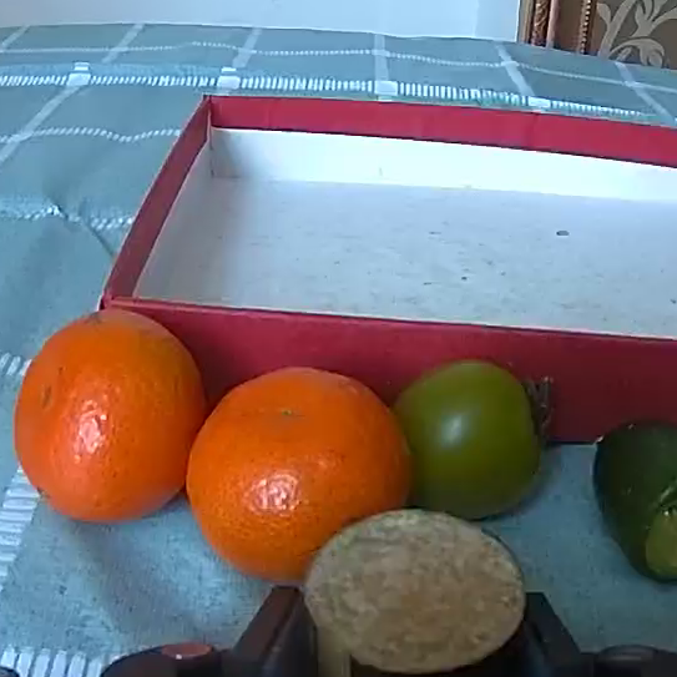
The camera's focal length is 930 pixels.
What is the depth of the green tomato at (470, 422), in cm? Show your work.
Real span: about 3.4 cm
Edge pixels: (457, 362), (492, 517)
Span in the image = sqrt((492 - 457)^2 + (517 - 362)^2) = 159 px
Depth = focal length * real span / span in the image = 930 * 3.4 / 159 = 19.9 cm
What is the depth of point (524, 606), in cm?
12.8
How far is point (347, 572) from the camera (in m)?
0.135
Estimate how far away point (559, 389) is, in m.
0.224
